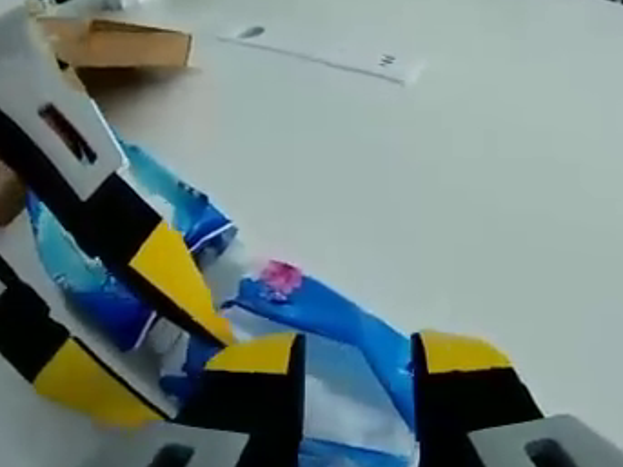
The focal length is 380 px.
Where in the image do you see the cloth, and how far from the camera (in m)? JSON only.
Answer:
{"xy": [320, 364], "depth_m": 0.157}

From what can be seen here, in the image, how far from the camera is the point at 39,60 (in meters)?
0.095

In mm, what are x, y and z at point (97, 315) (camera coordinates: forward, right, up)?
(201, -129, -54)

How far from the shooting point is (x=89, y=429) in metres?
0.088

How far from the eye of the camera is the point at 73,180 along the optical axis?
0.103 meters

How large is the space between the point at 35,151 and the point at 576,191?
0.341 metres

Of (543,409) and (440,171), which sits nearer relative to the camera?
(543,409)

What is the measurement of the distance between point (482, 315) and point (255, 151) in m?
0.226

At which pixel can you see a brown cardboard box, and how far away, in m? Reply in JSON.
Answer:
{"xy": [118, 44], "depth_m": 0.324}

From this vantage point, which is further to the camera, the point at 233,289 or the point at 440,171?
the point at 440,171

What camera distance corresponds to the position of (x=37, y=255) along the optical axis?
0.281 meters

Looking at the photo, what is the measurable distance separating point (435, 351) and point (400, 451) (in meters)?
0.068

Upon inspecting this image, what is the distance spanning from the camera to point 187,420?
7.4cm

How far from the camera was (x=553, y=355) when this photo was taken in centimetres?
18.9

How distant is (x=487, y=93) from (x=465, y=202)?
15.6cm

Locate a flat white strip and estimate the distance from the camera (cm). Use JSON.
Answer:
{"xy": [329, 57], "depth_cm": 41.4}

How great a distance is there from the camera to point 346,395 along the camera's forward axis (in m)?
0.147

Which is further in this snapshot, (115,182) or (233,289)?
(233,289)

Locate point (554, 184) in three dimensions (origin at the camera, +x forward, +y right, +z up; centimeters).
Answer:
(26.2, 19.5, 3.3)

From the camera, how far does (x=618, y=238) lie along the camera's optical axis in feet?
0.730
